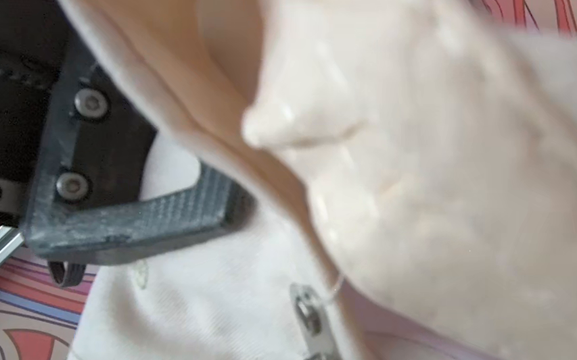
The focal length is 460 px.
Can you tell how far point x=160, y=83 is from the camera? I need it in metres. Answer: 0.070 metres.
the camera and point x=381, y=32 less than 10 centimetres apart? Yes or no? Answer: Yes.
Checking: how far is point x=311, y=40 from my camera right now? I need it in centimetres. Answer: 5.5 centimetres.
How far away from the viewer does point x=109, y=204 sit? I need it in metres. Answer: 0.138 metres.
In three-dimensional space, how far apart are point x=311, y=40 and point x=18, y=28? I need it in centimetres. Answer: 10.8 centimetres.
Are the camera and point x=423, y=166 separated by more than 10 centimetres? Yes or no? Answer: No.
